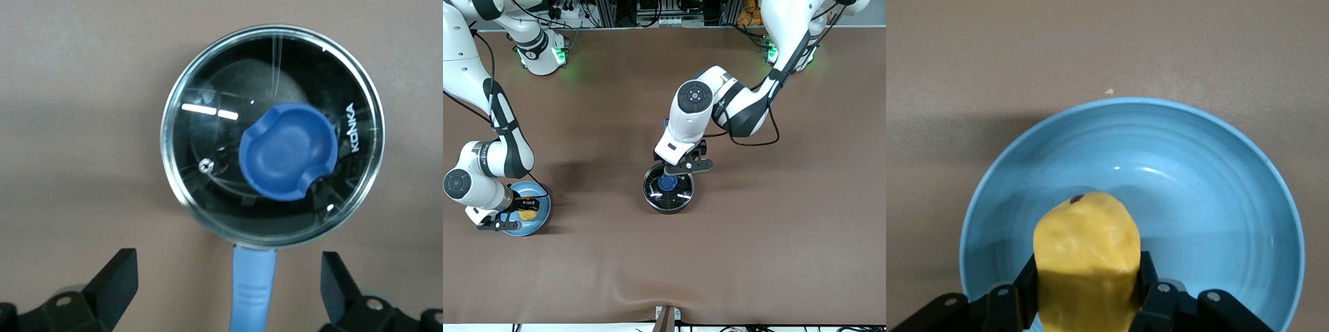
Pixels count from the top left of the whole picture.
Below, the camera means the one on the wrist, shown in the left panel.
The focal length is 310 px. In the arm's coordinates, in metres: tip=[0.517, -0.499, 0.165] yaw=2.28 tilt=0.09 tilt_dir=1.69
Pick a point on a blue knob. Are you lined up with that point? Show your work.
Blue knob: at (287, 152)
Spot straight below the gripper: (227, 211)
Gap right in the image ≈ 0.038 m
Gap up in the image ≈ 0.056 m
Image right, in the arm's axes = (cos(yaw), sin(yaw)) = (cos(2.28), sin(2.28)) = (-0.651, 0.759)
Image up, in the arm's axes = (-sin(yaw), cos(yaw)) = (-0.759, -0.651)
Move = gap right · image right + gap up · image up = 0.038 · (-0.651, 0.759) + 0.056 · (-0.759, -0.651) = (-0.067, -0.008) m
Goal = tip + move = (0.517, -0.499) + (-0.067, -0.008) = (0.450, -0.507) m
Length of the move = √((-0.067)² + (-0.008)²) = 0.067 m
Lined up (within 0.02 m)? 0.067 ≥ 0.02, so no
